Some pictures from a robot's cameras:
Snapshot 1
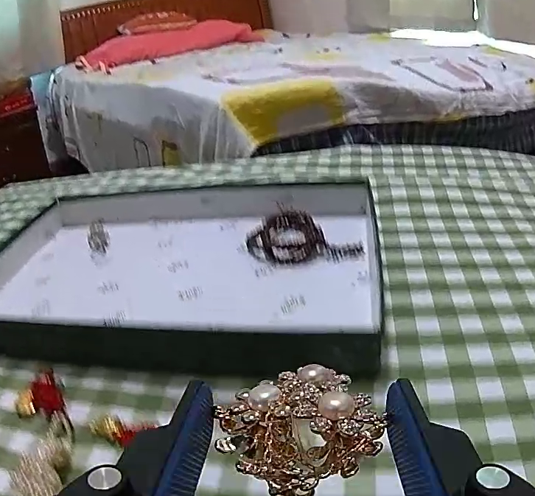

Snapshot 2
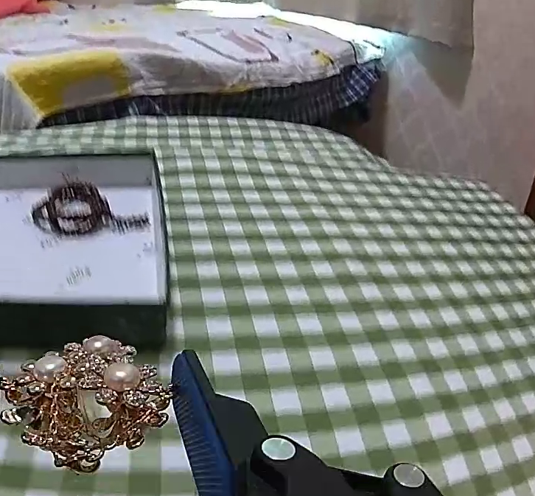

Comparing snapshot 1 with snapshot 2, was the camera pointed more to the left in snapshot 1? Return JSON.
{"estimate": "yes"}

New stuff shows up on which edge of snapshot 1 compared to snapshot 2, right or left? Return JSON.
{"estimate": "left"}

